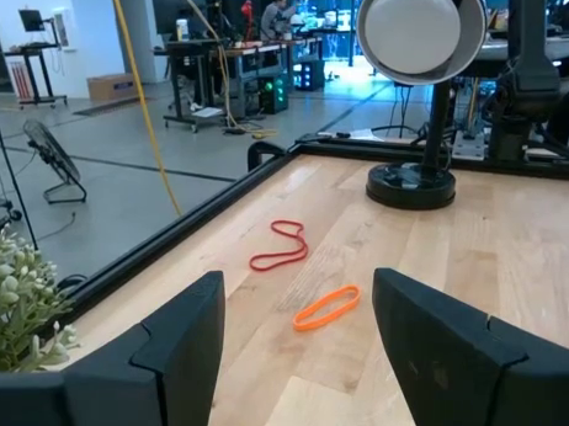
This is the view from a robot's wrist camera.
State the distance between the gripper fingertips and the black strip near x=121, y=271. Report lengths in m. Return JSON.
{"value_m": 0.345}
